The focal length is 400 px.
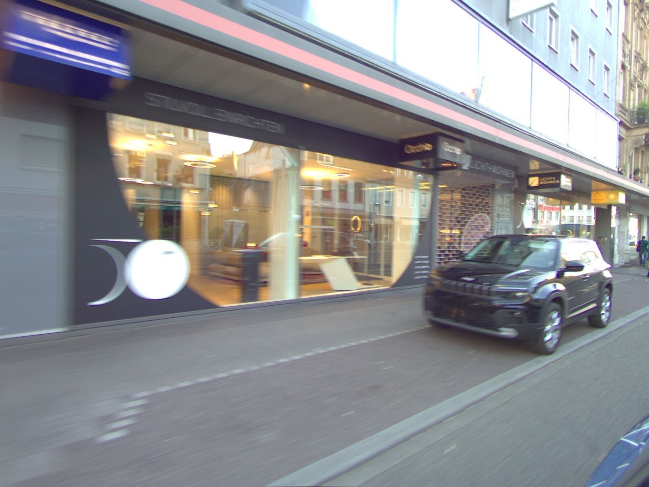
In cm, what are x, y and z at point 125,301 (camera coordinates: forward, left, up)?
(553, 278, -77)

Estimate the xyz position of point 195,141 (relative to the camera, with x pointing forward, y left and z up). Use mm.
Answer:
(7461, 2426, 1834)

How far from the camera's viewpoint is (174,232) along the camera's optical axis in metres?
15.8

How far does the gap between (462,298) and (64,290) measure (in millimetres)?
5264

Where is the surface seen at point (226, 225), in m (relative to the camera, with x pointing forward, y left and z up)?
(12.42, 3.04, 0.53)

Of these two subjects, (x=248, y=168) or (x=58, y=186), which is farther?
(x=248, y=168)

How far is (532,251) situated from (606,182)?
13.2 m

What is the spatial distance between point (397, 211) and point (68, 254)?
7722 mm

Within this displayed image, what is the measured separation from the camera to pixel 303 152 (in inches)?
303

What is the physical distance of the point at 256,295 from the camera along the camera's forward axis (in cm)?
767

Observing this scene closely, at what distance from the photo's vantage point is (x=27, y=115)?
4.71 metres

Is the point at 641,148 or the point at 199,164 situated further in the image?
the point at 641,148

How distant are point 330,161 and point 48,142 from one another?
595 cm

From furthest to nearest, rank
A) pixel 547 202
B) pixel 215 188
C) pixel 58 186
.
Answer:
pixel 547 202
pixel 215 188
pixel 58 186

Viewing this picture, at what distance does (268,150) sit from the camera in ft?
27.4

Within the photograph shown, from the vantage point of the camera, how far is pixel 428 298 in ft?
20.0

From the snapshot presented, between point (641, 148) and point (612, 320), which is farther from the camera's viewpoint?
point (641, 148)

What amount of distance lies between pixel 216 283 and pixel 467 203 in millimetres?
8522

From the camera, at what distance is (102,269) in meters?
5.29

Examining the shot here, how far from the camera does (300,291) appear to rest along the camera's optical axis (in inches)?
365

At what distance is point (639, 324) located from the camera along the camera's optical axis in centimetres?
744

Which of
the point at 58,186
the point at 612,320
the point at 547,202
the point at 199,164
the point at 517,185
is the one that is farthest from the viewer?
the point at 547,202

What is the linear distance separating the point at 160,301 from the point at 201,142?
10.1ft
